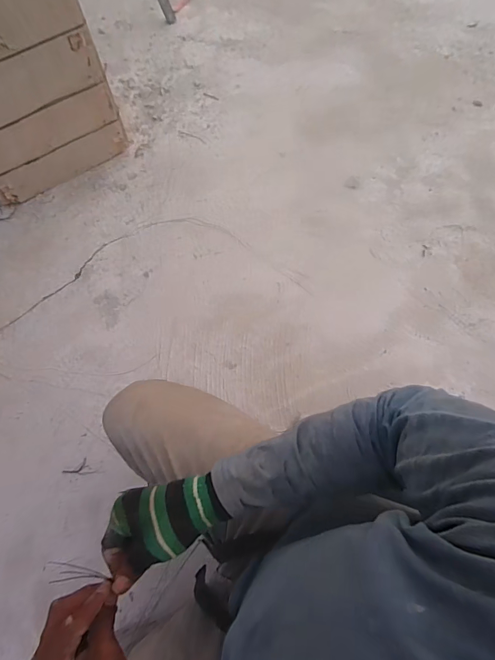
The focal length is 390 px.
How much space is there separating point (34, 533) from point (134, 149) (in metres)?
1.005

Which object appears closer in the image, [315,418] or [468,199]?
[315,418]

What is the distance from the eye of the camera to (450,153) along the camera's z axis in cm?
112.0

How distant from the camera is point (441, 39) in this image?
4.326 feet

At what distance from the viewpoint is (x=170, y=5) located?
1.303 meters

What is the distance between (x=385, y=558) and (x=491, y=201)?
3.765 ft

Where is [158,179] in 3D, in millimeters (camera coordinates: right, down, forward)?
(-251, -423, 1095)

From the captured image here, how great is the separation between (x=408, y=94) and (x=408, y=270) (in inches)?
24.98

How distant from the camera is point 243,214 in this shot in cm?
105.7

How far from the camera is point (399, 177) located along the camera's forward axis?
3.556 ft

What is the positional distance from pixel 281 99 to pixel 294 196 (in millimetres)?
362

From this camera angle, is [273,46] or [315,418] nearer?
[315,418]

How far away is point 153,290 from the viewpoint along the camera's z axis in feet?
3.209

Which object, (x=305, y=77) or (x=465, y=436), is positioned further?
(x=305, y=77)

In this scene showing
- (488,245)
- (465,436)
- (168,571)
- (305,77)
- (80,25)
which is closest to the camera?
(465,436)

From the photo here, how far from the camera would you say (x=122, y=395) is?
2.056 feet

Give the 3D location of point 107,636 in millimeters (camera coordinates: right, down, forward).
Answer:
(-137, 300, 380)

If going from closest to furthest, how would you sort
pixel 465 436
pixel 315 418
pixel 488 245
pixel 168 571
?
pixel 465 436, pixel 315 418, pixel 168 571, pixel 488 245

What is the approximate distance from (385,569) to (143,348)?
2.584 ft

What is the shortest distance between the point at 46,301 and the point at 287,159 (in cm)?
75.1

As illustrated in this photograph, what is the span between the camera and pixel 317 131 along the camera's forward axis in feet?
3.735

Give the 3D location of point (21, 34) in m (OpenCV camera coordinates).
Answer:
(-0.437, -0.573, 0.753)

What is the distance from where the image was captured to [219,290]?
97.7cm
